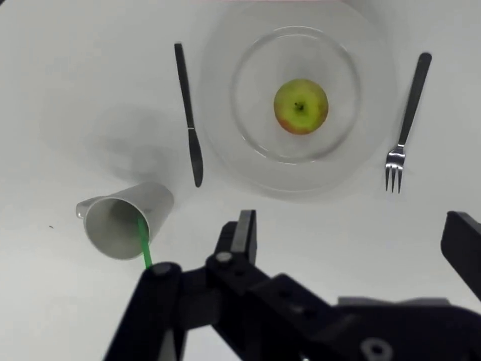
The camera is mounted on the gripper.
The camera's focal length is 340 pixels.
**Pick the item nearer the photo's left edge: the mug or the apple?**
The mug.

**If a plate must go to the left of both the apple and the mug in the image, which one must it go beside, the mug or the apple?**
The mug.

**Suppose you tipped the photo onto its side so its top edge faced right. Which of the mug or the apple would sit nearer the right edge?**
The apple.

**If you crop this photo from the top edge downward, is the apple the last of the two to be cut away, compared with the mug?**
No.

